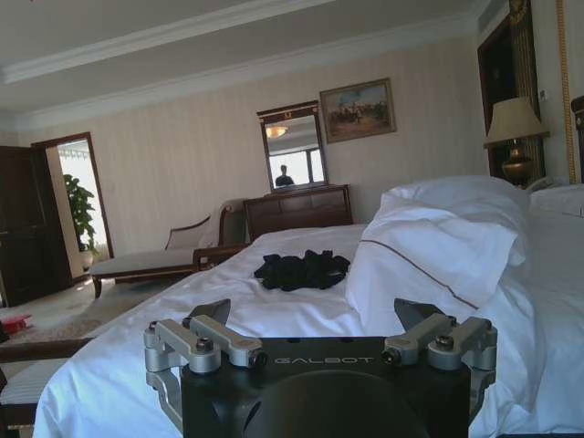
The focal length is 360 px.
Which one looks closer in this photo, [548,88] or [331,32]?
[548,88]

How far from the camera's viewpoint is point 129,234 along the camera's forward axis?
481.2 cm

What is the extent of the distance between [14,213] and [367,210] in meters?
4.39

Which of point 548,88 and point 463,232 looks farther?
point 548,88

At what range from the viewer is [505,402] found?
1.914ft

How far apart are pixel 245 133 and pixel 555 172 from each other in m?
3.15

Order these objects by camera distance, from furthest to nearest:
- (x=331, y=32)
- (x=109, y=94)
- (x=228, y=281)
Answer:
(x=109, y=94)
(x=331, y=32)
(x=228, y=281)

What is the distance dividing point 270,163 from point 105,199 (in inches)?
91.82

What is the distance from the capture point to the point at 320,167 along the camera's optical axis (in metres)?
4.25

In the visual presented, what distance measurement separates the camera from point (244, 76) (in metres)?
4.31

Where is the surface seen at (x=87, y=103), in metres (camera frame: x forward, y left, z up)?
(4.690, 2.708, 1.591)

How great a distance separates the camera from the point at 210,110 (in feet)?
14.55

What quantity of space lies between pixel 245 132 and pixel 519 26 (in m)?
2.89

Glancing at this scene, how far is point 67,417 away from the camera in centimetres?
75.6

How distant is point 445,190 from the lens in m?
1.11

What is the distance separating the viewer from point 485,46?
11.688 feet

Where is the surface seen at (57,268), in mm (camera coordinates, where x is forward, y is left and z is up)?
(4952, 3262, -614)

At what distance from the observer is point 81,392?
75.6 cm

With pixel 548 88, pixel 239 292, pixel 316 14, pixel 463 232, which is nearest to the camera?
pixel 463 232

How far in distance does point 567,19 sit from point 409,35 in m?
1.88

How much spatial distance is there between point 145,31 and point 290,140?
183.0cm

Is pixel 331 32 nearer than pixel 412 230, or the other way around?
pixel 412 230

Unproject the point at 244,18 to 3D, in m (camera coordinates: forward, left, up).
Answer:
(3.261, 0.448, 1.881)
